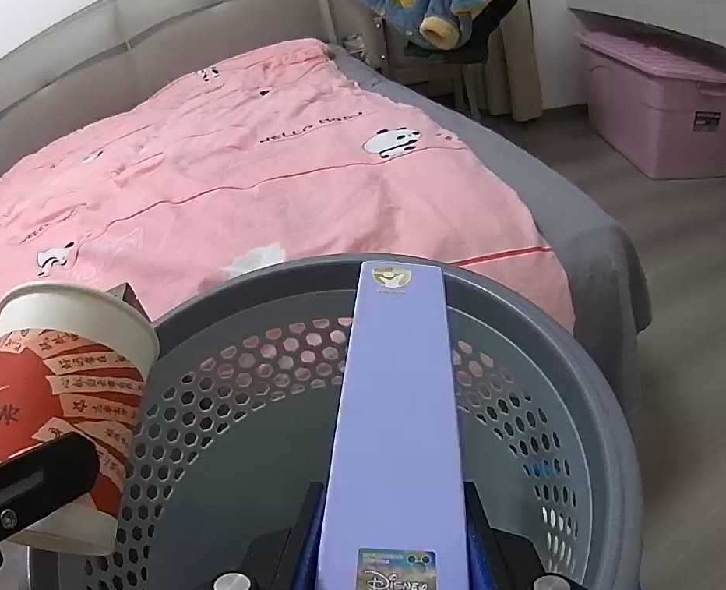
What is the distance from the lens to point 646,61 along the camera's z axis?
1295 mm

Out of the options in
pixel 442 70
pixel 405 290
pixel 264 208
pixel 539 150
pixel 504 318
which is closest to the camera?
pixel 405 290

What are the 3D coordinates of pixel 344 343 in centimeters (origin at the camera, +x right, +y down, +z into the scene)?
(-1.1, 2.9, 28.6)

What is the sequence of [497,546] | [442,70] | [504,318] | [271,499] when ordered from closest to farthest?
1. [497,546]
2. [504,318]
3. [271,499]
4. [442,70]

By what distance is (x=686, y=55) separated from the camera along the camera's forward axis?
1380 millimetres

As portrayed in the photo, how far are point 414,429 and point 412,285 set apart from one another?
0.065 m

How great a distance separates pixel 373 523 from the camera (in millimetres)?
93

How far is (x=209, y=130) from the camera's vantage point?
3.351ft

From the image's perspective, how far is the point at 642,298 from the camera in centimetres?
58.5

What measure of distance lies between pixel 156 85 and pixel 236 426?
2.171 meters

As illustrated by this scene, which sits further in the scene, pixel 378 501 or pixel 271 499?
pixel 271 499

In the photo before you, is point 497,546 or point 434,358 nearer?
point 497,546

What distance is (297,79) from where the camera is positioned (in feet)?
4.340

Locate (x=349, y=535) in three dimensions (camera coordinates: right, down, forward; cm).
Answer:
(-0.3, 4.9, 9.1)

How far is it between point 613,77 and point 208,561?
1942 millimetres

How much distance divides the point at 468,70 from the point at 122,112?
60.78 inches

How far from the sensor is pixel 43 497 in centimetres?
9.5

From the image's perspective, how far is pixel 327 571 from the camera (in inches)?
3.27

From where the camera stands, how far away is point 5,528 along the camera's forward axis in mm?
81

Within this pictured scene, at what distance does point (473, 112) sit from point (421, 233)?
1592mm

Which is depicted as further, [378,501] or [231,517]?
[231,517]

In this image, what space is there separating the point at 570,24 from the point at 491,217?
189.6 centimetres

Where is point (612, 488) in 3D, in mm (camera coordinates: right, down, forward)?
(80, 59, 129)
